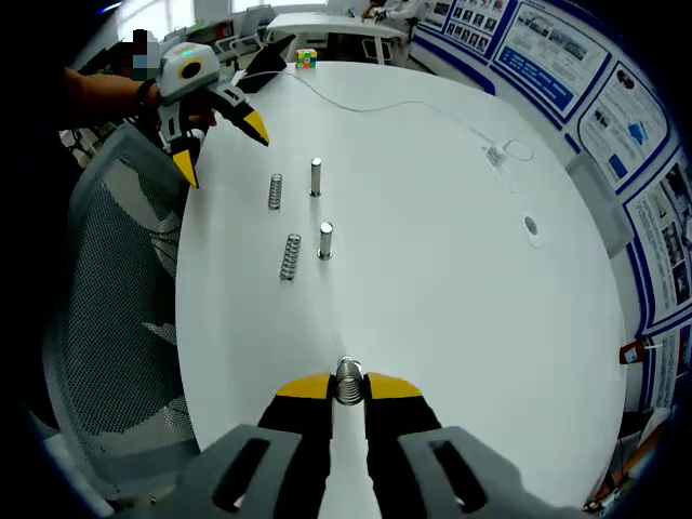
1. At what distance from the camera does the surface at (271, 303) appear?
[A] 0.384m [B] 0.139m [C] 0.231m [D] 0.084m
C
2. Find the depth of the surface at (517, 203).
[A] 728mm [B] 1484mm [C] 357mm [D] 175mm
C
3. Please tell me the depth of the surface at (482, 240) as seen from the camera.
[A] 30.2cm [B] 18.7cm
A
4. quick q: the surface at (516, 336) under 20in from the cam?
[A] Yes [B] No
A
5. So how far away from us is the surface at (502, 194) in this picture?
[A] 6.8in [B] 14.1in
B
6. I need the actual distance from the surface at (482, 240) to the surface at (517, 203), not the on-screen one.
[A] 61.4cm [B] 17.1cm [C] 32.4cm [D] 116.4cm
B
